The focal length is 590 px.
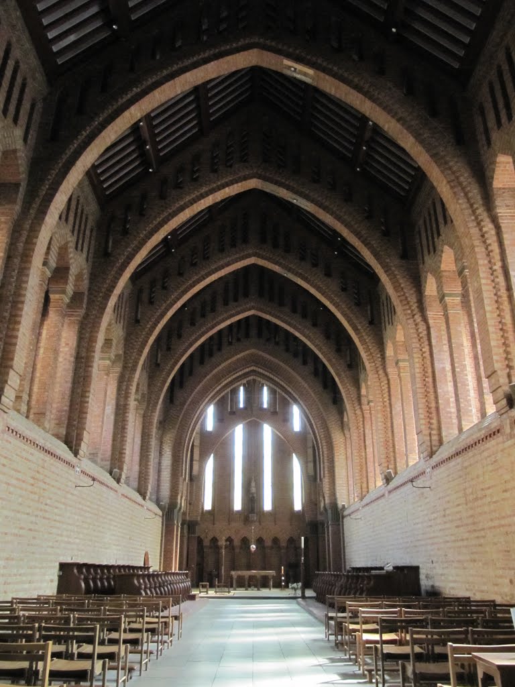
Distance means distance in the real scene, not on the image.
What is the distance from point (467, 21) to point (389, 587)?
12159mm

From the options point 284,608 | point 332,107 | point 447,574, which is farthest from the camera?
point 284,608

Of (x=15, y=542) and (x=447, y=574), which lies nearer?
(x=15, y=542)

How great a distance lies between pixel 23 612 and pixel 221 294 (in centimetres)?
1856

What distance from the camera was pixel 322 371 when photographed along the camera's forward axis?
28.6 metres

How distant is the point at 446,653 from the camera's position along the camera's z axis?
6.44 m

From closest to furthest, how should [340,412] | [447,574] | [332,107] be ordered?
[447,574], [332,107], [340,412]

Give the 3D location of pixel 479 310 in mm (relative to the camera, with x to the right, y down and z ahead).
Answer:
(4182, -614, 11055)

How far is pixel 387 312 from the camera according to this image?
19.7m

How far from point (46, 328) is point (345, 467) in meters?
18.3

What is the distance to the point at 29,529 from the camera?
11266 mm

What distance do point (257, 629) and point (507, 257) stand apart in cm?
954

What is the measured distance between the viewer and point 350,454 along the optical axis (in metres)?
27.7

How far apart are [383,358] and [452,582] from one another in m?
9.09

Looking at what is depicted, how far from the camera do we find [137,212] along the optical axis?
17.0 m

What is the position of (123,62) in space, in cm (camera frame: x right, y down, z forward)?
(-300, -630, 1316)

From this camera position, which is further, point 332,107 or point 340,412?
point 340,412

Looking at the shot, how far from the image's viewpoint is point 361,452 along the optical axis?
24453 mm

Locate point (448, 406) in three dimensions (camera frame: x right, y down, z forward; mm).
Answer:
(4793, 1592, 14719)

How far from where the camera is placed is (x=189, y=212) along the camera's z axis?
17141mm

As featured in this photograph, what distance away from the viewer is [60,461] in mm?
13008

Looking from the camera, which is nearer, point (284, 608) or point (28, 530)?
point (28, 530)

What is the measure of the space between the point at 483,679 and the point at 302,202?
14.8m
